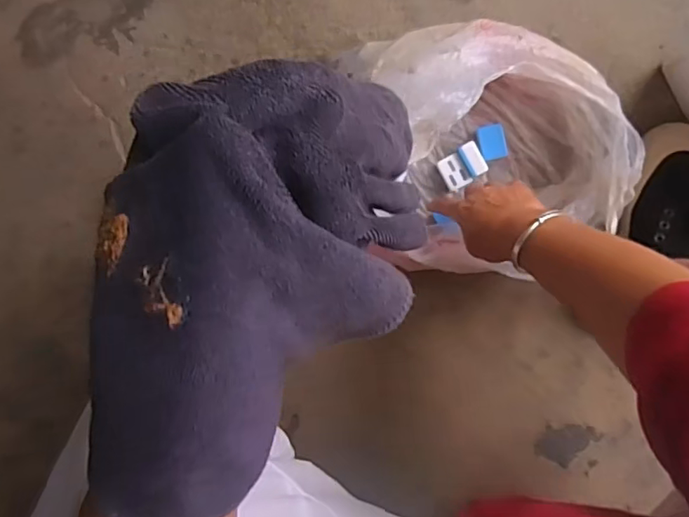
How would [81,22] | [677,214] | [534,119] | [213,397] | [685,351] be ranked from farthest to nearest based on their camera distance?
1. [81,22]
2. [534,119]
3. [677,214]
4. [685,351]
5. [213,397]

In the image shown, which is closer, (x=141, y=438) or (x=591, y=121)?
(x=141, y=438)

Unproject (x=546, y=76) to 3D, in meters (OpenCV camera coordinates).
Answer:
(0.201, -0.183, 0.542)

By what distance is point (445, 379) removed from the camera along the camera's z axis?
0.713 metres

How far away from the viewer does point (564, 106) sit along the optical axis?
624 mm

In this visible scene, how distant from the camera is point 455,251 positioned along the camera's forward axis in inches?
23.81

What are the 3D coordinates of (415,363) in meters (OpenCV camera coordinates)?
(0.088, 0.127, 0.708)

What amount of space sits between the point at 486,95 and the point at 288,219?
0.561 meters

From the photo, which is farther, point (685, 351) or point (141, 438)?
point (685, 351)

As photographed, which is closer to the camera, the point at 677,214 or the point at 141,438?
the point at 141,438

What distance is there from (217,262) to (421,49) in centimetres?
46.0

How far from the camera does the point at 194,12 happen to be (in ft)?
2.238

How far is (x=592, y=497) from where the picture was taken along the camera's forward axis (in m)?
0.694

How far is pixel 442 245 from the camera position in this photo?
614 millimetres

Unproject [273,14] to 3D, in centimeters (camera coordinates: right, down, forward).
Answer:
(-8.9, -30.7, 66.8)

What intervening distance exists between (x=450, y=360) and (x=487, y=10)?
43.2 cm

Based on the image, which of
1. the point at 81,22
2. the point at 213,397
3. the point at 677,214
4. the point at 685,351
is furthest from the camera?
the point at 81,22

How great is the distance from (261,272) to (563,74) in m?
0.487

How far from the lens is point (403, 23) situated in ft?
2.146

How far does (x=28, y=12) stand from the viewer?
71.5cm

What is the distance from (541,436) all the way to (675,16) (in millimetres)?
519

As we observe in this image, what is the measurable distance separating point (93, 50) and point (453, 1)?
1.562ft

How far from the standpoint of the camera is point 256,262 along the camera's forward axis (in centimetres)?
15.3
